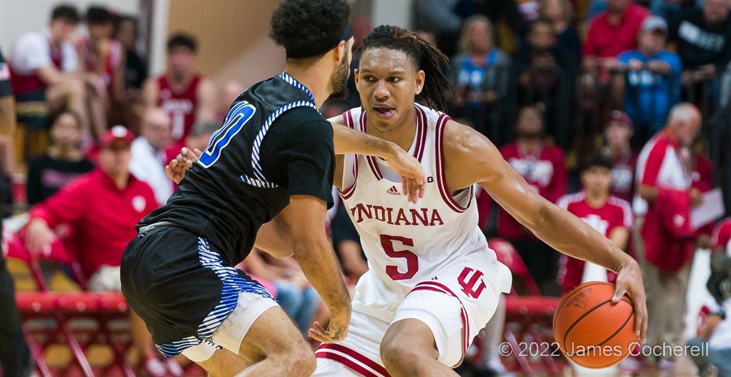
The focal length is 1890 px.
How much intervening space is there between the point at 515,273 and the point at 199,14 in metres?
6.47

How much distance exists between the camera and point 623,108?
19144 millimetres

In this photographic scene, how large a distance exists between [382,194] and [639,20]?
1143cm

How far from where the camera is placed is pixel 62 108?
700 inches

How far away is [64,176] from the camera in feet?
51.1

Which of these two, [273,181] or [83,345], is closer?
[273,181]

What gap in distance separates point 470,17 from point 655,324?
546cm

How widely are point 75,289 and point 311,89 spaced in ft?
25.2

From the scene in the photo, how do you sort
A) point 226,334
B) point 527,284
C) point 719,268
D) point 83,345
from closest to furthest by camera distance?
point 226,334, point 719,268, point 83,345, point 527,284

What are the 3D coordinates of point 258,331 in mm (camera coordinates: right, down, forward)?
(-381, 508, 6726)

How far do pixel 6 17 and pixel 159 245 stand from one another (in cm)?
1425

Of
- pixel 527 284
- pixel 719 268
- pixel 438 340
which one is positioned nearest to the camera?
pixel 438 340

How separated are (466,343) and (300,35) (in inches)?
77.2

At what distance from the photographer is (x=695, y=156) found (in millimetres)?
18018

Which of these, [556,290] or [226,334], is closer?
[226,334]

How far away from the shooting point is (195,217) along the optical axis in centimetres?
697

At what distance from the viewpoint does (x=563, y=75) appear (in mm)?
19217

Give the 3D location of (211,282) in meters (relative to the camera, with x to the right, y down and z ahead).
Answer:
(-0.55, 0.34, 6.80)

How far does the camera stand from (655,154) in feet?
56.1

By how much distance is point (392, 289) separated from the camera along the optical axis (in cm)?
889

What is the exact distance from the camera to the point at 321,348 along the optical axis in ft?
28.9

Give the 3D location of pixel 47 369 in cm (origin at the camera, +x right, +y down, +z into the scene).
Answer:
(-235, 134, 1397)
